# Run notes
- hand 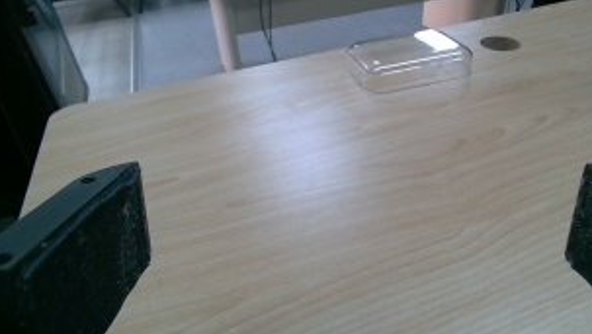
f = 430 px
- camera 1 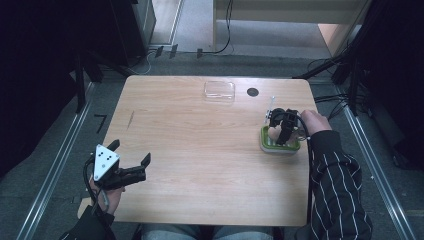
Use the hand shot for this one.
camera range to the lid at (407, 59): 48 cm
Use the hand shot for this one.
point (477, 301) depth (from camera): 25 cm
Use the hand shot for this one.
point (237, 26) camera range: 159 cm
